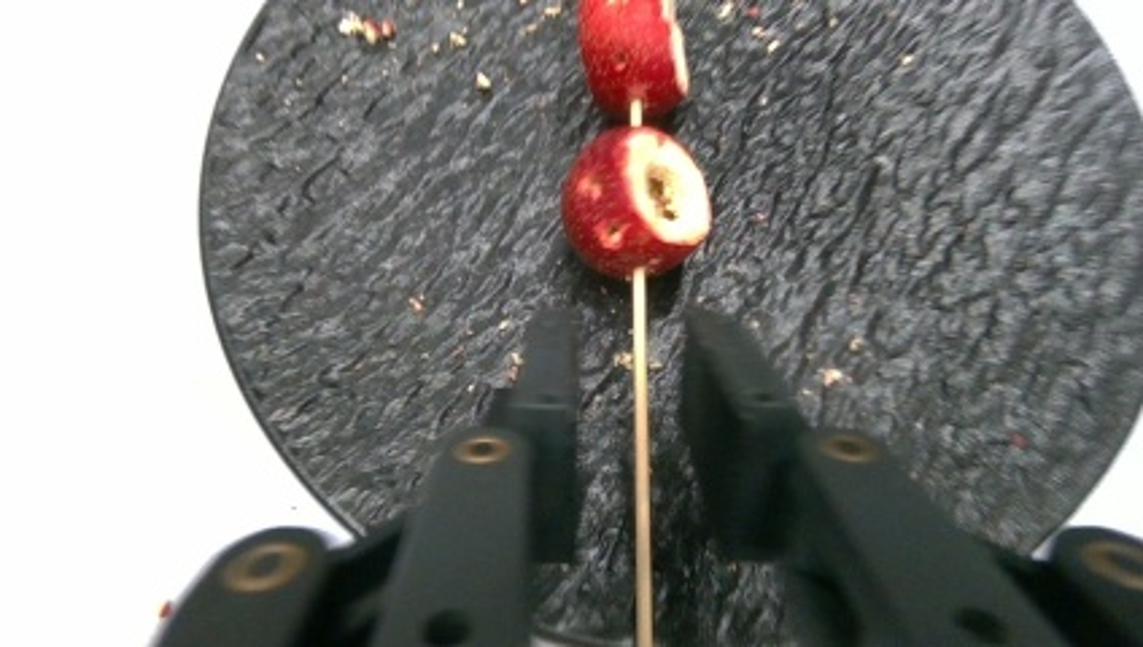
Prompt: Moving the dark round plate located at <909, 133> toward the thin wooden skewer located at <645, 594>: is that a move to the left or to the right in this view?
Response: left

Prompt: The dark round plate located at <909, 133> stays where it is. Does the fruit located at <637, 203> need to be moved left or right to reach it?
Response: right

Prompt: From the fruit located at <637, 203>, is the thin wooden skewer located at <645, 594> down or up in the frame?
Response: down

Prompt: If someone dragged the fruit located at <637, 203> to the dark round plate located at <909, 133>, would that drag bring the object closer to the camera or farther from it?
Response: farther

